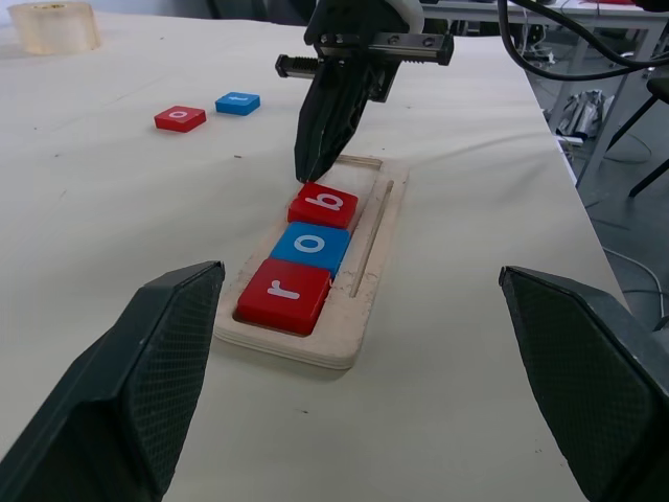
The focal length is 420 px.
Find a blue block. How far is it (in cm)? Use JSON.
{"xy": [317, 246], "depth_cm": 18.4}
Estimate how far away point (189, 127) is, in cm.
31.6
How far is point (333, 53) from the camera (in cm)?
22.4
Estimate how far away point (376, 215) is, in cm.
21.4
